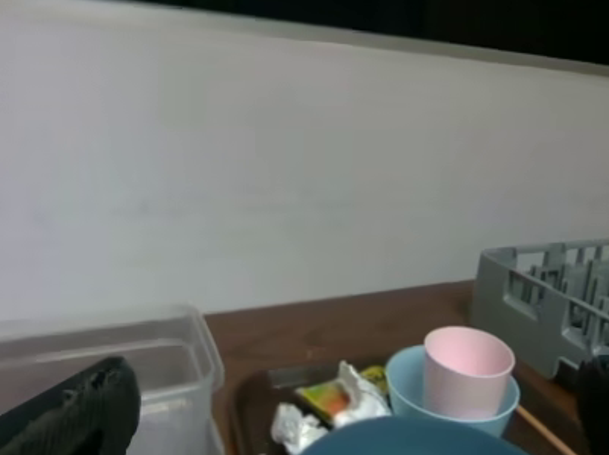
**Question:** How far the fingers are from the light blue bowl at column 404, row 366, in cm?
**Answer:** Close to 40.5 centimeters.

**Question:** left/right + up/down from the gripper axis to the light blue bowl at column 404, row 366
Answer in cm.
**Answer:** The gripper should go 4.8 centimeters right and 27.6 centimeters down.

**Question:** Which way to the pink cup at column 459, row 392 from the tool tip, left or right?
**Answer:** Right.

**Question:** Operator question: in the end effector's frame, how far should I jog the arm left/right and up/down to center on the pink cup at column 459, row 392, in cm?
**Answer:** The sideways and vertical offset from the gripper's axis to the pink cup at column 459, row 392 is 8.2 centimeters right and 23.0 centimeters down.

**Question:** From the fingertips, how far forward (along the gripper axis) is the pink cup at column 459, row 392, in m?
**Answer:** Approximately 0.216 meters.

